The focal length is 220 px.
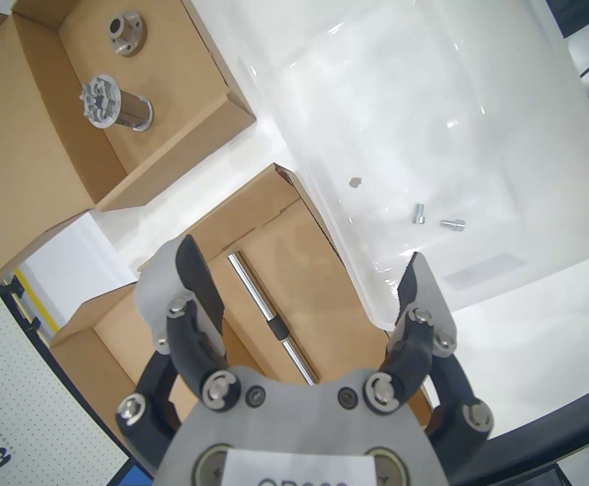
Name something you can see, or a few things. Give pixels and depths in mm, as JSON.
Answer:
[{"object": "hub", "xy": [115, 107], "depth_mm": 230}, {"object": "flange", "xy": [127, 35], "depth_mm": 243}, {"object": "steel rod", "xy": [271, 312], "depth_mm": 298}]

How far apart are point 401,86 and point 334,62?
73 mm

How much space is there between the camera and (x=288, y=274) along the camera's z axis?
0.289m

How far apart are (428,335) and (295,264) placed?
0.211 m

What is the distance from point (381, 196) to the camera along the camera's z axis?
0.798 ft

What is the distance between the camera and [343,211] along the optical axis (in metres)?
0.254

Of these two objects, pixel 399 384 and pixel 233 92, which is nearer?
pixel 399 384

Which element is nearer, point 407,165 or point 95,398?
point 407,165

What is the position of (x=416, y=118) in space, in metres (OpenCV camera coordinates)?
(0.130, -0.128, 0.218)

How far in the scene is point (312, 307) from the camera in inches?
11.52

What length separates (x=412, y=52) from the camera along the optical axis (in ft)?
0.662

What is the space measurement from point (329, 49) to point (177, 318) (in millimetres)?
279

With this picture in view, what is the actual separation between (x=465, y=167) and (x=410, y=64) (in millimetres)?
117

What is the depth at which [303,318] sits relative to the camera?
0.299m

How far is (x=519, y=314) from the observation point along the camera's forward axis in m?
0.238

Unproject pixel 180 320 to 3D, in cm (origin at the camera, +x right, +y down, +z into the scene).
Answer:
(-4.0, 2.8, 7.9)

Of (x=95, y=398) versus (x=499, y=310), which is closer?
(x=499, y=310)

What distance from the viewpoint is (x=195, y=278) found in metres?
0.101
